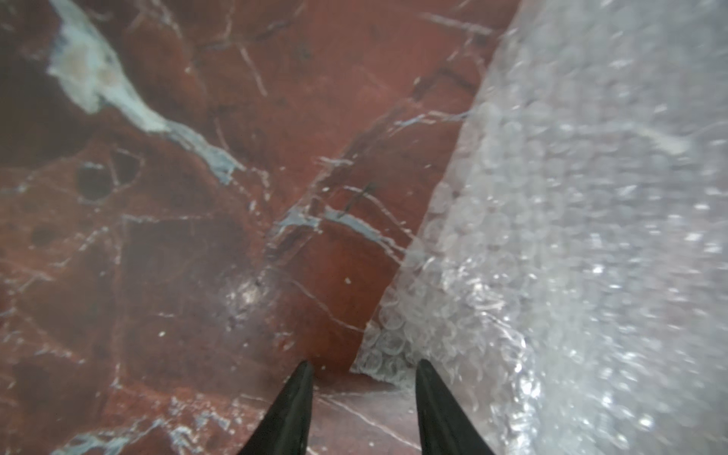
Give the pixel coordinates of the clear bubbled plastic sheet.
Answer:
(551,236)

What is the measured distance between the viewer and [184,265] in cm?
9.2

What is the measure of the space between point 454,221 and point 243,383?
99mm

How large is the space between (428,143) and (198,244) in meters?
0.09

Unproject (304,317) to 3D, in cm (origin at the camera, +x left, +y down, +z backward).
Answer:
(2.2, 3.2, -9.6)

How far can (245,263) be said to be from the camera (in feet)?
0.30

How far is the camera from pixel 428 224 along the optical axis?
92mm

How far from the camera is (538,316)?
0.10 metres

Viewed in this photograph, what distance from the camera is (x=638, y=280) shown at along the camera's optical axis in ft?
0.32

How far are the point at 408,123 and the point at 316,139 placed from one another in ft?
0.10

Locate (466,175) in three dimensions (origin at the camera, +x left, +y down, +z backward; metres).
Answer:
(-0.037, -0.017, -0.090)

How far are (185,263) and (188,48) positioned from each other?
0.07 metres

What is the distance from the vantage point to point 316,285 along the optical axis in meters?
0.09

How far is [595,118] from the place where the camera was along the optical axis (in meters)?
0.09

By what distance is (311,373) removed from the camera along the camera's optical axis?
93 mm
